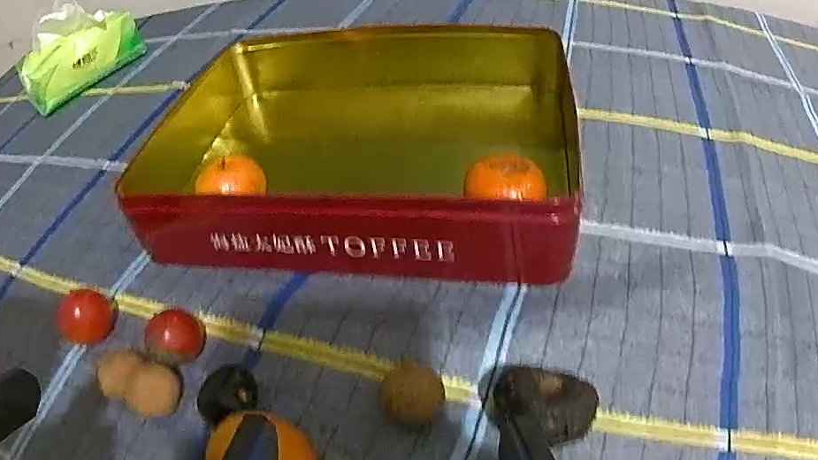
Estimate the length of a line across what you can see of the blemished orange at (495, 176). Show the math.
Real span ≈ 3.9 cm
Opposite edges: (465, 175), (545, 179)
Span in pixels = √((545 - 465)² + (179 - 175)²) = 80 px
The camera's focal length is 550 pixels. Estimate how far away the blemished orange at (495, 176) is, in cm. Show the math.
Depth = focal length × real span / span in pixels = 550 × 3.9 / 80 = 26.8 cm
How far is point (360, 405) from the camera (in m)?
0.22
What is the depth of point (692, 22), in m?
0.42
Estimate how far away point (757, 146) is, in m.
0.29
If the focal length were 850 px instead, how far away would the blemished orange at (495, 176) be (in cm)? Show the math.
Depth = focal length × real span / span in pixels = 850 × 3.9 / 80 = 41.4 cm
